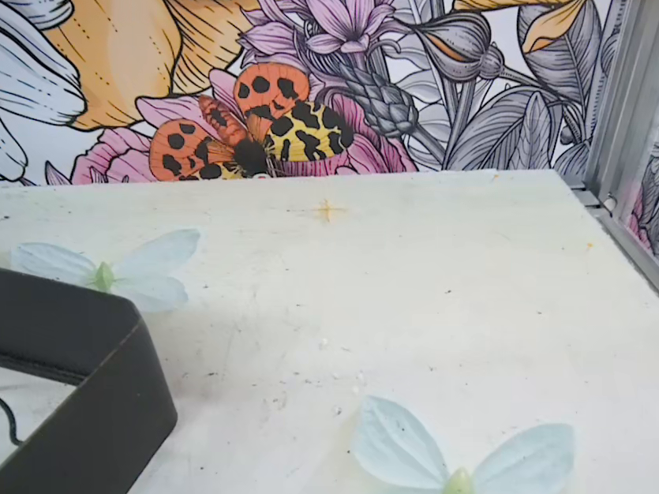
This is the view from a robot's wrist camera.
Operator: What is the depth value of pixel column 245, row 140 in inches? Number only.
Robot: 18.0
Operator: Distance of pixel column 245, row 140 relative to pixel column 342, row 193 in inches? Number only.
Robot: 3.5
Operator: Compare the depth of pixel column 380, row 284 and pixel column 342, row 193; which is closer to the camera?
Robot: pixel column 380, row 284
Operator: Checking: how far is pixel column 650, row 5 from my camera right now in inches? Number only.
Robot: 15.7
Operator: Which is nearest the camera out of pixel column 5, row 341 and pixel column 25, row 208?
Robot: pixel column 5, row 341
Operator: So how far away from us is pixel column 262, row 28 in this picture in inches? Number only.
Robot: 16.5
